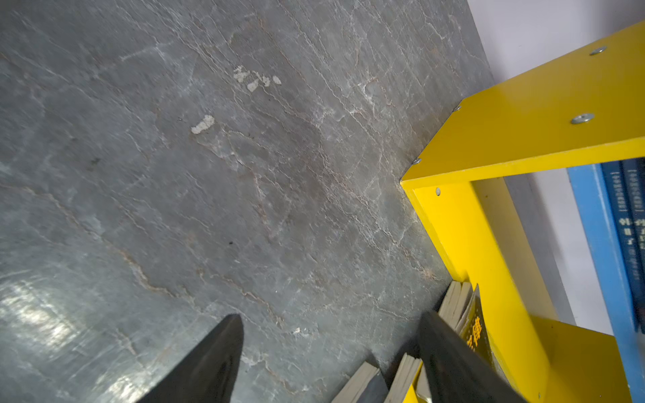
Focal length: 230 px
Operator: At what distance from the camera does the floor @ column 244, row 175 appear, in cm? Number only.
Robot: 17.0
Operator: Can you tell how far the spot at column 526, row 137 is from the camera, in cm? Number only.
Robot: 18.3
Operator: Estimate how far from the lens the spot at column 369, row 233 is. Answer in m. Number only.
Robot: 0.231
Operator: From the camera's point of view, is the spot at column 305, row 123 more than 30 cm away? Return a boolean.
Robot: false
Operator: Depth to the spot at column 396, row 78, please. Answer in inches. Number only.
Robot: 10.6
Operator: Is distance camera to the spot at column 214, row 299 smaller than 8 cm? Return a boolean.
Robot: false
